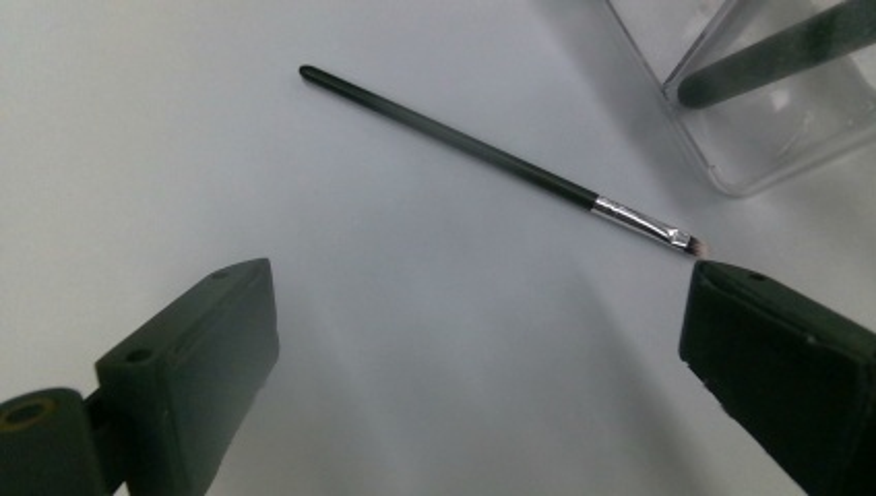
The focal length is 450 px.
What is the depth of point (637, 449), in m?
0.13
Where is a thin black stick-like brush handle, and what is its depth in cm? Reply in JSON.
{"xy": [837, 32], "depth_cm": 10.6}
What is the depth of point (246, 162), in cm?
16.4
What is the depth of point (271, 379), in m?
0.15
